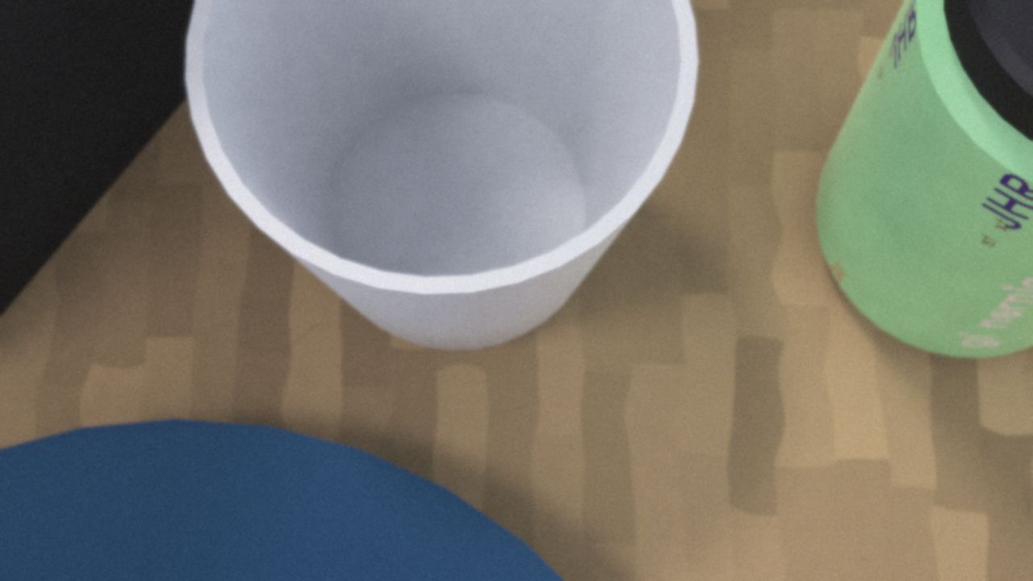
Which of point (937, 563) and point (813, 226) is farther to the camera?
point (813, 226)

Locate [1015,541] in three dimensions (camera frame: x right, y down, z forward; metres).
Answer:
(0.107, 0.054, 0.332)

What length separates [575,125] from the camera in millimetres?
345

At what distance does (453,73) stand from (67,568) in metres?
0.136

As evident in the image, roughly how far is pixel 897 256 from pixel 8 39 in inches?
6.90

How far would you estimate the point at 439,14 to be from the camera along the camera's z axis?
0.333 meters

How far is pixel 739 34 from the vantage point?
36.9cm

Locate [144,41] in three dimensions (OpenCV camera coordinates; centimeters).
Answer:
(-7.9, -5.3, 33.1)

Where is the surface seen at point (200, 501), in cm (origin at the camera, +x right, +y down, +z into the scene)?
(-6.5, 4.3, 31.7)

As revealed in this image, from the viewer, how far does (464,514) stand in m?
0.310

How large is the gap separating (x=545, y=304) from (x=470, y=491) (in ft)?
0.165

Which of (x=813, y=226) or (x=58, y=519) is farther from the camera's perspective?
(x=813, y=226)

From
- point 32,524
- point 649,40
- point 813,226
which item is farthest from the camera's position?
point 813,226

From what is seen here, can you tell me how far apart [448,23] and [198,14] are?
73mm

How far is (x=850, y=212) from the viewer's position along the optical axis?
0.319 meters

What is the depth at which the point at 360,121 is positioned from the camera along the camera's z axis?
35.2 cm

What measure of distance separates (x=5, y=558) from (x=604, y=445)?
12.7 centimetres

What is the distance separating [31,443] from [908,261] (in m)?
0.180

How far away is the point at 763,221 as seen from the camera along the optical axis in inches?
13.96

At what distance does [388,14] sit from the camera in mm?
329

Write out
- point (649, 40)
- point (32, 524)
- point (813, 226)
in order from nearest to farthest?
point (649, 40), point (32, 524), point (813, 226)

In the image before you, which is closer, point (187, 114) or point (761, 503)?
point (761, 503)

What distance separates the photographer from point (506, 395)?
342mm
